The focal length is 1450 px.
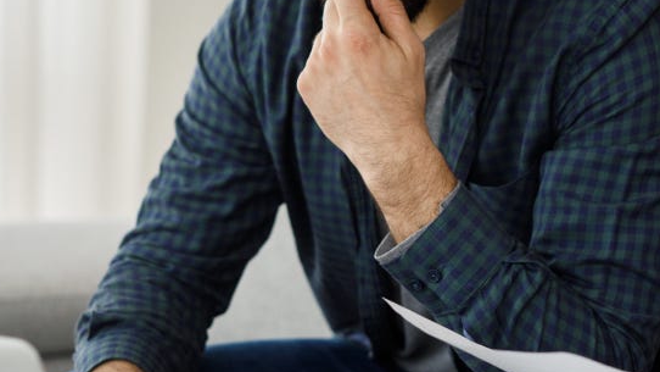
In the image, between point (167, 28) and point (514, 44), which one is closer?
point (514, 44)

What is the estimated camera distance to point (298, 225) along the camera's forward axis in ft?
5.33

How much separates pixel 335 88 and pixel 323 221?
0.28 m

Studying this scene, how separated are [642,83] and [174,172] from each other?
528mm

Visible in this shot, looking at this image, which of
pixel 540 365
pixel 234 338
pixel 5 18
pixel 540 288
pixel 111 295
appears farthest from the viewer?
pixel 5 18

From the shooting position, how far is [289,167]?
157 cm

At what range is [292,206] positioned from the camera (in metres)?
1.60

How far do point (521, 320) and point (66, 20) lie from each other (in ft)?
6.80

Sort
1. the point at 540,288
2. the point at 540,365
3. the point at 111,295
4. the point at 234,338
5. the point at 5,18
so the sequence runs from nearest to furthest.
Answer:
the point at 540,365 < the point at 540,288 < the point at 111,295 < the point at 234,338 < the point at 5,18

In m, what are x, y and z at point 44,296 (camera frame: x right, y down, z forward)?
(-0.35, 0.14, 1.80)

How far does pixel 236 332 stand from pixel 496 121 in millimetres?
632

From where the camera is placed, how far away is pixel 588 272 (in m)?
1.30

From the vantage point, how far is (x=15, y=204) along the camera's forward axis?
313 cm

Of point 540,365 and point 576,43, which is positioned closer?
point 540,365

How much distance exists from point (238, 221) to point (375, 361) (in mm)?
220

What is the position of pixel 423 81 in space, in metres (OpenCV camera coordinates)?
(0.09, -0.10, 1.33)

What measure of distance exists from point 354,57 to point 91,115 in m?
1.95

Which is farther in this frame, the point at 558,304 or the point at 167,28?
the point at 167,28

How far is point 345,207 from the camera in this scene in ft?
5.02

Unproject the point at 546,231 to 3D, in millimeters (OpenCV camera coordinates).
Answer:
(196, 41, 1317)

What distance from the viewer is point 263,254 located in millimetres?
1921

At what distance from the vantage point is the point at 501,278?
124cm

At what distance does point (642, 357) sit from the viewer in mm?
1289
